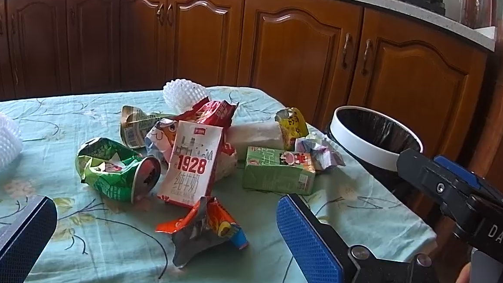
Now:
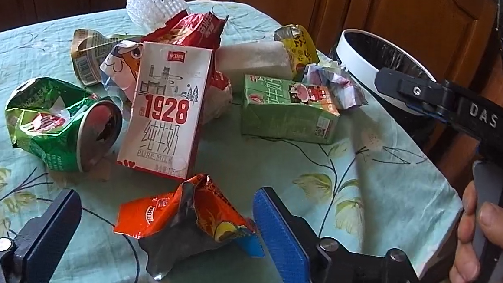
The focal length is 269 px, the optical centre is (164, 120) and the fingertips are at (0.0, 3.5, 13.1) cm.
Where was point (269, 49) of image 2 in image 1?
[268, 127]
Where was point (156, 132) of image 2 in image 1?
[184, 178]
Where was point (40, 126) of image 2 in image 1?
[105, 169]
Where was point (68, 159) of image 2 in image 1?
[125, 191]
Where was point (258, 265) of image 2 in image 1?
[248, 265]
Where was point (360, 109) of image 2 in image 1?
[339, 169]
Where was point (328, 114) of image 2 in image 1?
[307, 172]
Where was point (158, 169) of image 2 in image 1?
[184, 201]
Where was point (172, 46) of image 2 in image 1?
[197, 124]
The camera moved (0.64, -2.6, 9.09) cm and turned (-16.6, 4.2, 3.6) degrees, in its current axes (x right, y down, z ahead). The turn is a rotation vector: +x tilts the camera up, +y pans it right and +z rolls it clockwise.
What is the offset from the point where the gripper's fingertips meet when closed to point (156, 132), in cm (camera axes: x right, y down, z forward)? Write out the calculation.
In image 1: (184, 178)
Lens distortion: too large to triangulate
Depth ~ 16.5 cm
Right of the camera = (x - centre x) * depth / focal length = (156 - 164) * 16.5 / 269 = -0.5 cm
Down from the camera = (y - centre y) * depth / focal length = (132 - 120) * 16.5 / 269 = 0.7 cm
From the fingertips = (right, down, depth) - fingertips = (-0.5, 0.7, 16.5) - (0.0, 3.5, 13.1) = (-0.5, -2.8, 3.4) cm
Between the fingers? no
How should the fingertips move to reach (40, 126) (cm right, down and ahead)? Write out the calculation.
In image 1: (105, 169)
Lens distortion: too large to triangulate
Depth ~ 16.5 cm
Right of the camera ~ -8.2 cm
Down from the camera ~ 0.5 cm
From the fingertips = (right, down, depth) - fingertips = (-8.2, 0.5, 16.5) - (0.0, 3.5, 13.1) = (-8.2, -3.0, 3.4) cm
Between the fingers? no
